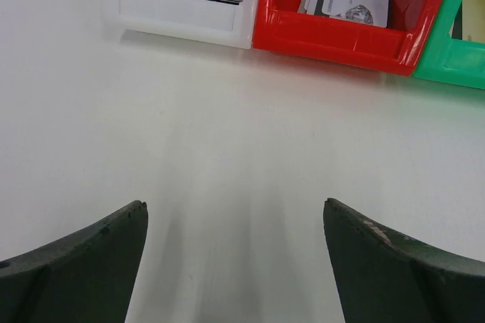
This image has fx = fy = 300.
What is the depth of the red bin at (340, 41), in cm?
20.9
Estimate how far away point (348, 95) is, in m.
0.24
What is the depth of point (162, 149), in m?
0.22
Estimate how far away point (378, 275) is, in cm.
9.1
